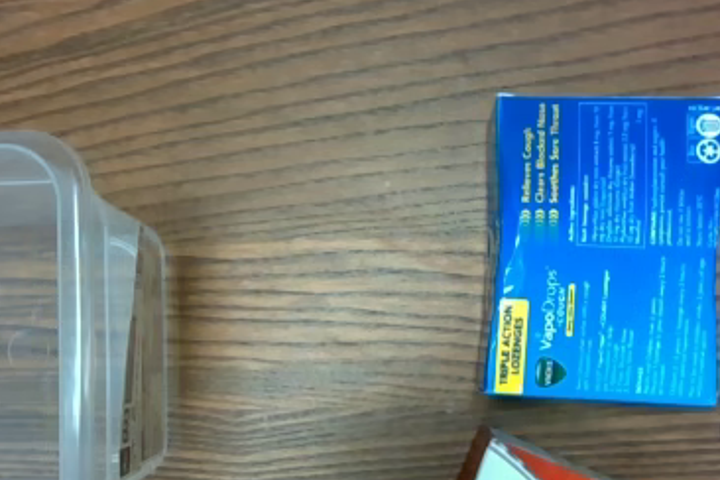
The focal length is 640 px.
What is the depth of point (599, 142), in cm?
23.2
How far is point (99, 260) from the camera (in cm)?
20.8
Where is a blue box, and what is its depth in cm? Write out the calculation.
Pixel: (610, 162)
Edge pixels: (598, 399), (613, 98)
Size in pixels = √((613 - 598)² + (399 - 98)²) = 301 px
Real size ≈ 11.0 cm
Depth = focal length · real size / size in pixels = 640 · 11.0 / 301 = 23.4 cm
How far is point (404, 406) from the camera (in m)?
0.27
